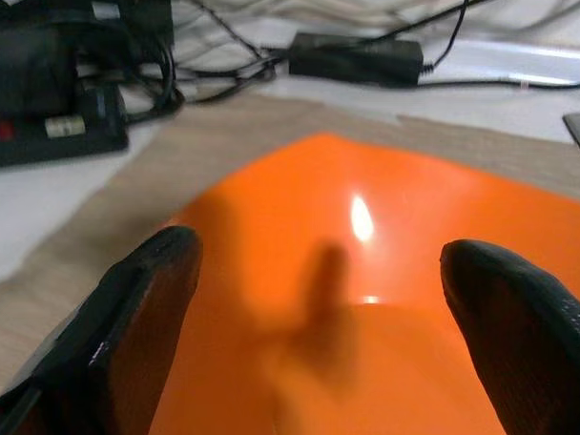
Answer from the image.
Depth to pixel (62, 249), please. Around 21.8 cm
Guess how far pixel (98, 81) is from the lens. Around 34.8 cm
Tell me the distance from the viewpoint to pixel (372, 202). Around 18.0 cm
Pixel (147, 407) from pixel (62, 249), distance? Around 17.9 cm
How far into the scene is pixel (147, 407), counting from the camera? Around 7.1 cm
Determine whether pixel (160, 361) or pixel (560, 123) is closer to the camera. Pixel (160, 361)
